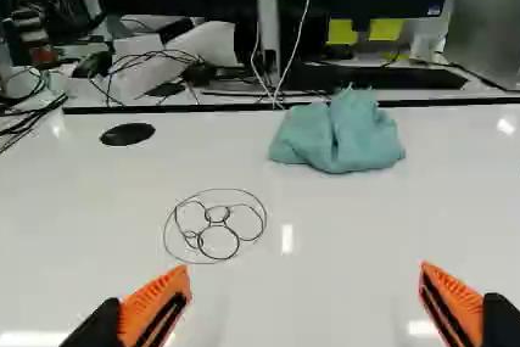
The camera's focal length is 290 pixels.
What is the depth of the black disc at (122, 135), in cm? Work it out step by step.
Actual span ≈ 9.2 cm
Opposite edges: (100, 138), (155, 131)
Span in the image = sqrt((155 - 100)^2 + (138 - 131)^2) = 55 px
Distance = focal length * actual span / span in the image = 290 * 9.2 / 55 = 48.5 cm
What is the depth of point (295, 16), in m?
0.64
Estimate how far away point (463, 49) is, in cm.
78.2
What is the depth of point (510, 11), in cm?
61.4
